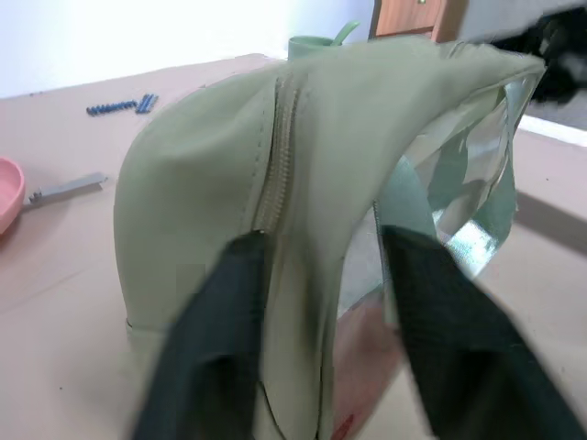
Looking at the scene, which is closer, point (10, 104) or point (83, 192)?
point (83, 192)

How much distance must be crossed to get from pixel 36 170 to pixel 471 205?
372 mm

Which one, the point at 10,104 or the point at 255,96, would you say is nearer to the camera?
the point at 255,96

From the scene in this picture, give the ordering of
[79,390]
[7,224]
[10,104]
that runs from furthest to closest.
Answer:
[10,104] → [7,224] → [79,390]

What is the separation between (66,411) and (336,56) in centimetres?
20.0

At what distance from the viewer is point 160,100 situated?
0.527 meters

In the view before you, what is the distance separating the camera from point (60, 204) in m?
0.300

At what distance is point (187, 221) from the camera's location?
0.116m

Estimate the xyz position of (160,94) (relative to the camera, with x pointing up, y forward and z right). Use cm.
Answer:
(19.1, 54.7, -20.7)

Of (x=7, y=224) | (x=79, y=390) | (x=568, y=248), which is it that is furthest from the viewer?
(x=568, y=248)

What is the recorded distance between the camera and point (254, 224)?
108mm

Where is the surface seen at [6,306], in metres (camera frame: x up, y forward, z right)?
(-0.054, 0.215, -0.177)

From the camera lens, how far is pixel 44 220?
282 millimetres

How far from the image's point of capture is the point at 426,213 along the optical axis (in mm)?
113

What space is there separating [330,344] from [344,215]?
0.033 m

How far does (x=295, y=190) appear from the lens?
0.328ft

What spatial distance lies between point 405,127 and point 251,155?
43 mm

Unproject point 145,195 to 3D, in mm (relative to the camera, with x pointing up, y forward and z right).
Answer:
(8, 117, -49)

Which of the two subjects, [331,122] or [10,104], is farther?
[10,104]

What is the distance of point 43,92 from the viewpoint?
1.669ft

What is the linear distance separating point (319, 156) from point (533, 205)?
37.1cm

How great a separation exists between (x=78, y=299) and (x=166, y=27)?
1.853ft

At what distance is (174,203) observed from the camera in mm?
115
